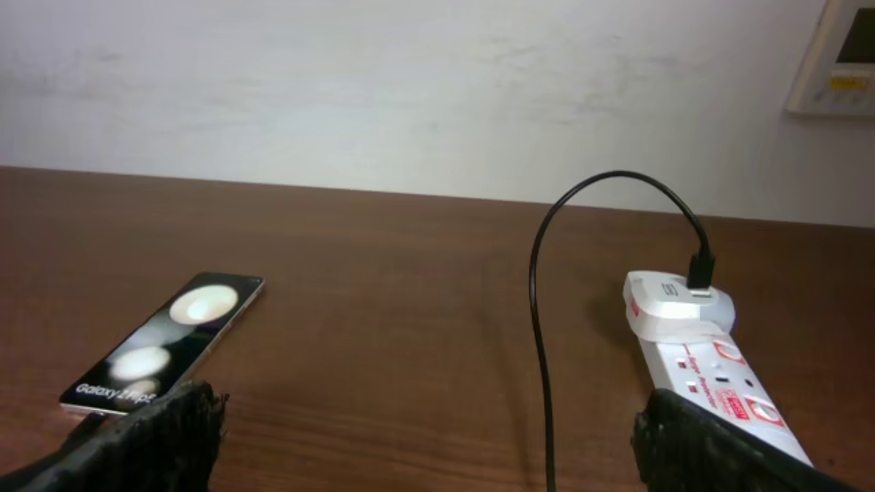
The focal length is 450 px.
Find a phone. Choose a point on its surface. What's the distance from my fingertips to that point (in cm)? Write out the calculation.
Where the fingertips would meet: at (432, 408), depth ≈ 9.5 cm
Phone: at (153, 361), depth ≈ 33.1 cm
Forward = object depth - fingertip depth = 33.1 - 9.5 = 23.6 cm
Right of the fingertips ≈ -21.0 cm
Down from the fingertips ≈ 5.3 cm
Total distance = √(forward² + right² + down²) = √(23.6² + (-21.0)² + 5.3²) = 32.0 cm
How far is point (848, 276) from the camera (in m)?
0.462
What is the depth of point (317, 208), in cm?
58.8
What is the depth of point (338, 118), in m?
0.598
